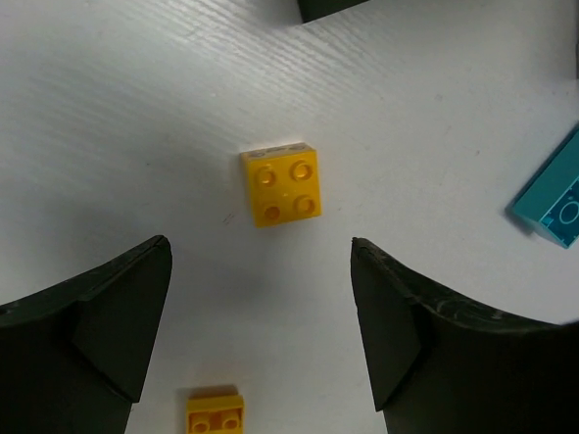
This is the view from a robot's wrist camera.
Prompt: If the hand keeps moving straight where it points, how far until the fingertips are level with the teal square lego at 555,204?
Options: 11 cm | 23 cm | 5 cm | 49 cm
Response: 5 cm

Prompt: left or right for the teal square lego at 555,204
Options: right | left
Response: right

